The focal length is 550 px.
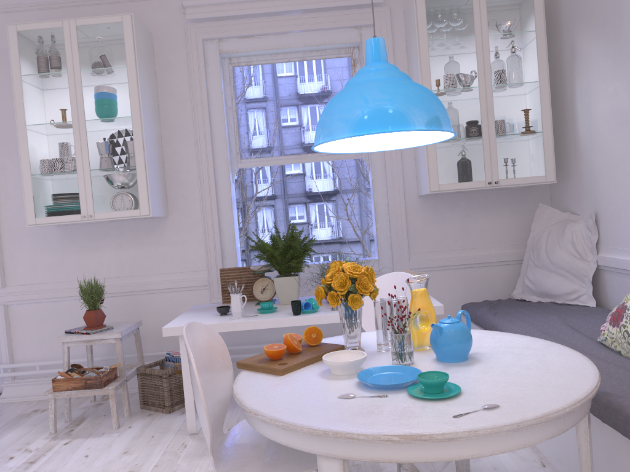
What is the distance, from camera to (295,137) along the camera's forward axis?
404 cm

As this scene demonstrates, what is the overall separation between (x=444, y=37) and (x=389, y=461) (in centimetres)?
291

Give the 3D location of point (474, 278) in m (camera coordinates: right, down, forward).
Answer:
(1.14, 0.30, 3.92)

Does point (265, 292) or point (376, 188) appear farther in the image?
point (376, 188)

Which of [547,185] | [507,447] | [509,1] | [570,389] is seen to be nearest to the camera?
[507,447]

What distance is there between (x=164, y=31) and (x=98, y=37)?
530mm

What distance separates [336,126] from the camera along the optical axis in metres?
1.97

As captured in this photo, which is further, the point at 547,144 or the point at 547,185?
the point at 547,185

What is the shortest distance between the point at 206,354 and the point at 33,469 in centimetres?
159

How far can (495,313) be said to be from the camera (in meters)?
3.23

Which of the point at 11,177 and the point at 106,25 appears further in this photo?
the point at 11,177

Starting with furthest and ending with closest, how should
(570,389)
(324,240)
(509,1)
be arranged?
1. (324,240)
2. (509,1)
3. (570,389)

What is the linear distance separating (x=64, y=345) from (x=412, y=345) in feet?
8.15

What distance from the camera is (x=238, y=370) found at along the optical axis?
3948 mm

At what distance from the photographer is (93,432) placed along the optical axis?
10.4 ft

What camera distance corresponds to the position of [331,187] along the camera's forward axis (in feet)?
23.8

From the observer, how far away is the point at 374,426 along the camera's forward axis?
1309 mm

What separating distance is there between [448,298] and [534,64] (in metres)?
1.67

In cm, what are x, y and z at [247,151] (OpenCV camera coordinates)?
(-50, -63, 405)

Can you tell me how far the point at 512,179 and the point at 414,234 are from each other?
0.77 metres

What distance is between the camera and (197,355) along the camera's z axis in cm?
174

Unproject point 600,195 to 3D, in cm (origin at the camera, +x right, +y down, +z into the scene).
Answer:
(168, -24, 321)

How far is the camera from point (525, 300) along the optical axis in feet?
11.8
